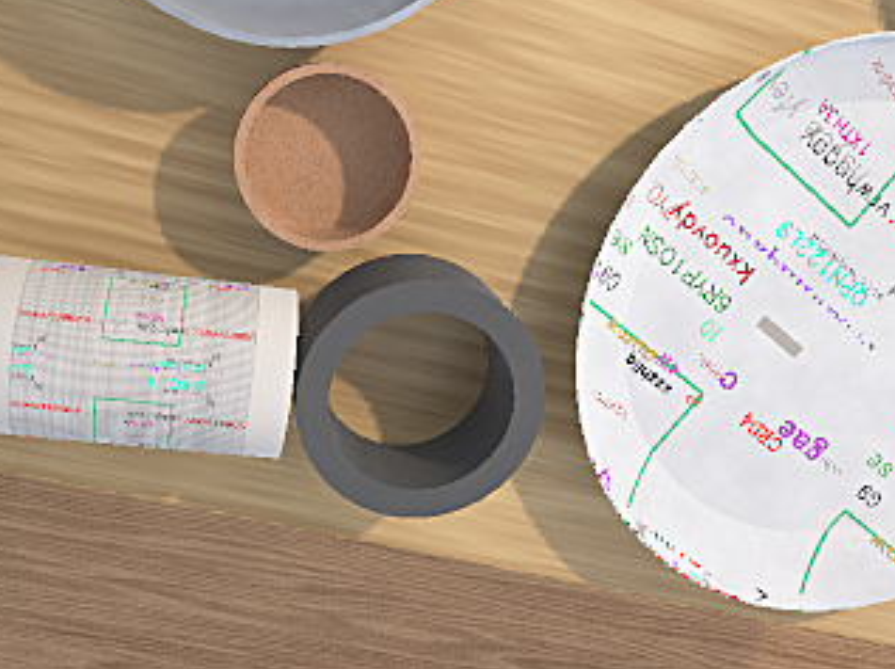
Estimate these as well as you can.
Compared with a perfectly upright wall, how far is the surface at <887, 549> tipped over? 57°
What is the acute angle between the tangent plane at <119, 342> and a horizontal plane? 27°
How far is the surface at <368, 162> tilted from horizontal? 0°
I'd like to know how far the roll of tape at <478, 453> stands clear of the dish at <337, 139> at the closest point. 0.6 inches
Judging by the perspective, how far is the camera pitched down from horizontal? 70°
